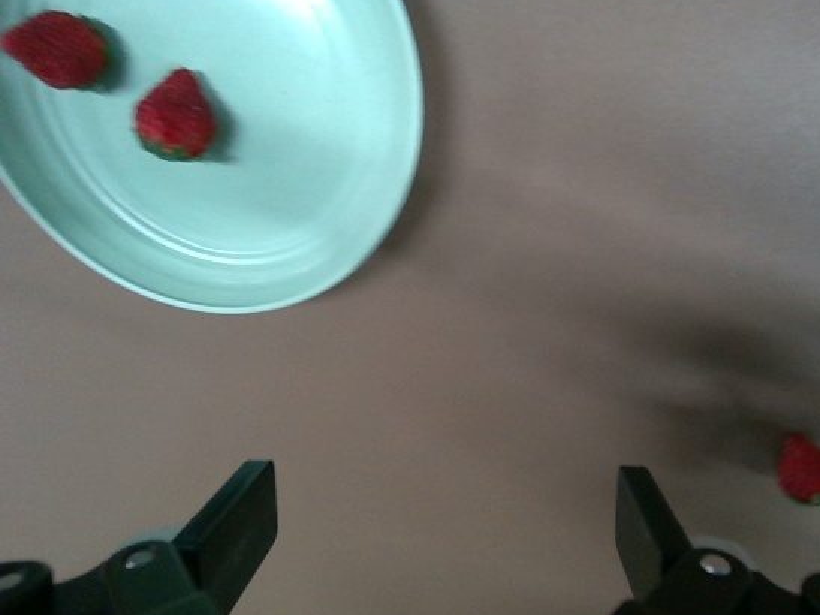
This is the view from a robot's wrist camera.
Q1. Report the red strawberry at pixel (57, 47)'s offset above or below the gripper's aim line in the gripper's own frame. I need it in cm. Tell me briefly.
A1. The red strawberry at pixel (57, 47) is 15.0 cm up.

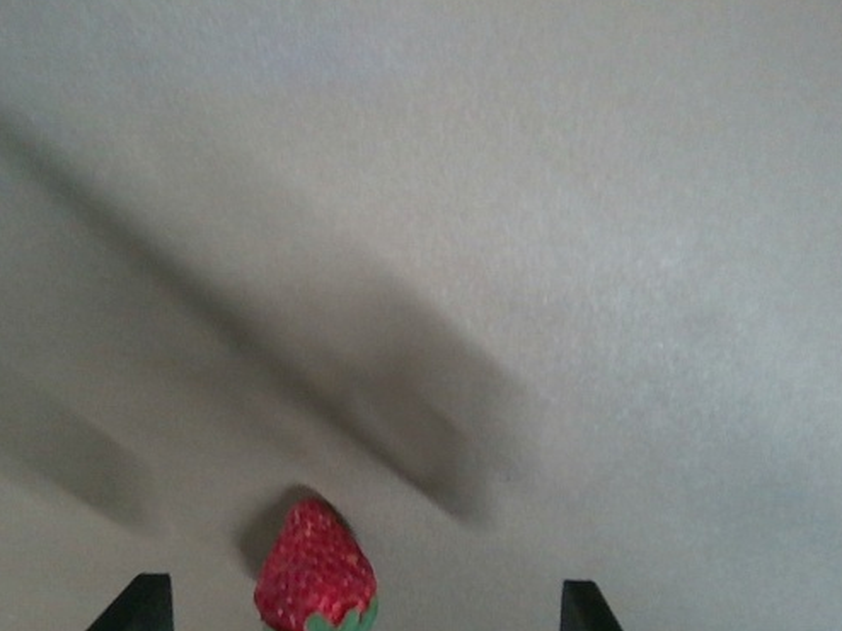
Q2. Report the red strawberry's offset above or below the gripper's aim line in the gripper's own frame. I need it in cm. Tell me briefly.
A2. The red strawberry is 0.8 cm up.

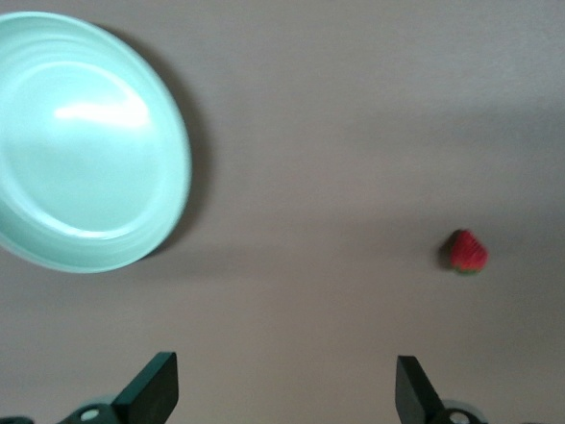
Q3. Report the mint-green plate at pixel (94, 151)'s offset above or below the gripper's aim line in the gripper's own frame. I need it in cm. Tell me briefly.
A3. The mint-green plate is 11.9 cm up.

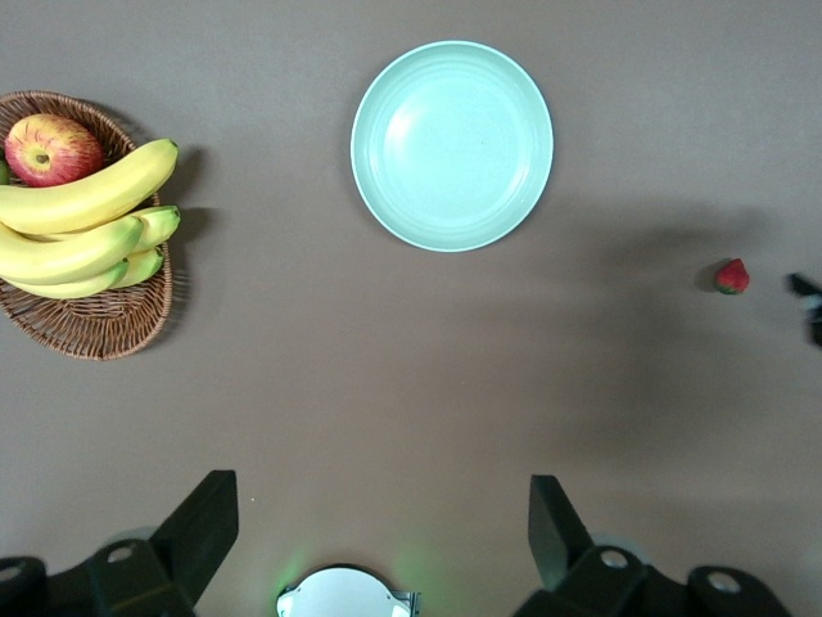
Q4. Report the plate at pixel (452, 135)'s offset above or below the gripper's aim line in the gripper's own frame. I need it in cm. Tell me briefly.
A4. The plate at pixel (452, 135) is 21.2 cm up.

